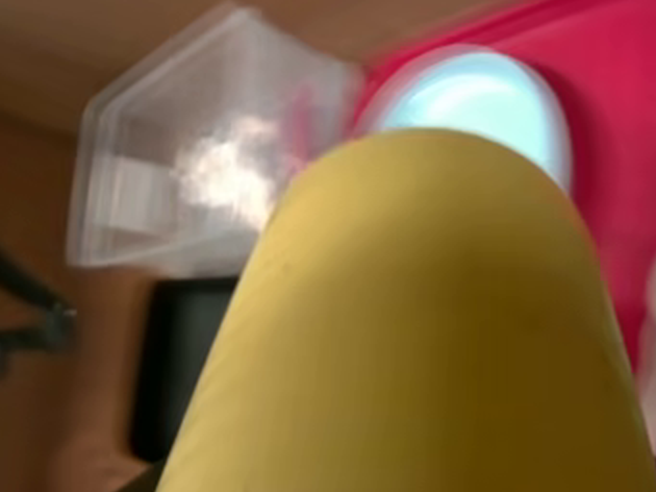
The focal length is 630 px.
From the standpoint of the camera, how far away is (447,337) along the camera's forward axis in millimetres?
71

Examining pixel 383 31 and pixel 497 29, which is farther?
pixel 383 31

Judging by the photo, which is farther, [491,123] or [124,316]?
[124,316]

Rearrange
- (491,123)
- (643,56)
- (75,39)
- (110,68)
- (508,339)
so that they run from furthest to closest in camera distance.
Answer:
(110,68)
(75,39)
(491,123)
(643,56)
(508,339)

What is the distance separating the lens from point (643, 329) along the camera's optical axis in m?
0.299

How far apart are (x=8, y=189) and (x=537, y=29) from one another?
819 mm

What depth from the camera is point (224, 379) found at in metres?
0.079

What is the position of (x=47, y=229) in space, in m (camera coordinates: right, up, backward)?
(-0.410, 0.024, -0.983)

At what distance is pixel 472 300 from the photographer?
2.96 inches

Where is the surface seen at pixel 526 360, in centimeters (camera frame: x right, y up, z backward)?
(2.3, -1.4, -7.1)

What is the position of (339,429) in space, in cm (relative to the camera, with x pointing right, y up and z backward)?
(0.1, -1.9, -6.5)

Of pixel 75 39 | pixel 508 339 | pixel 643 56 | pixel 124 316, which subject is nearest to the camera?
pixel 508 339

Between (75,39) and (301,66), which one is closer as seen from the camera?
(301,66)

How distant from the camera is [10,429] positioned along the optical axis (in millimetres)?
923

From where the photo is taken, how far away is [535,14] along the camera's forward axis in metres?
0.387

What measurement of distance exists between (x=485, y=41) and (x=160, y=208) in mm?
453

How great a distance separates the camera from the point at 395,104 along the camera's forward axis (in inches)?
18.74

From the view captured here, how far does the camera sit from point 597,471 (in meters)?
0.065

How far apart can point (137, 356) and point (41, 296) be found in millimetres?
445

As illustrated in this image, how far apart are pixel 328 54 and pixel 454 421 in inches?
22.18

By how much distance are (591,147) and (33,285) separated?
0.950ft

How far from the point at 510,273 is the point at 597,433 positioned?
22 mm

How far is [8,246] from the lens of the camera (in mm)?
950
